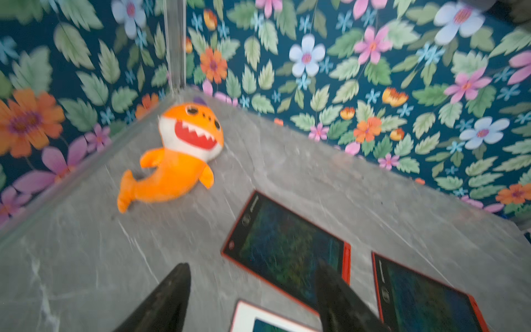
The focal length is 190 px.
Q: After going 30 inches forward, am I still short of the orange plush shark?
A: no
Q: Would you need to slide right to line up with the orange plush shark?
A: no
